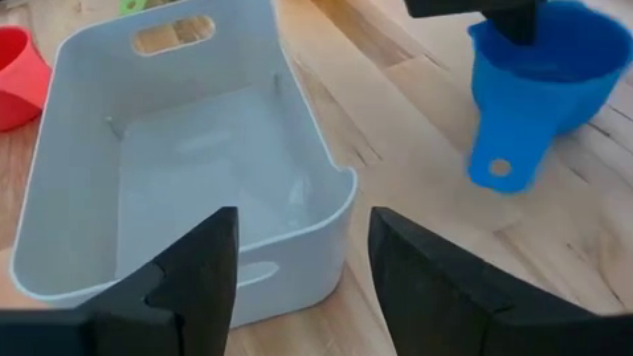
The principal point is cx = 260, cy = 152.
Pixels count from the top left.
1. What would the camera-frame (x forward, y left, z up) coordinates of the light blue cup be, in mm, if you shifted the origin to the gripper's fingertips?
(156, -181, 84)
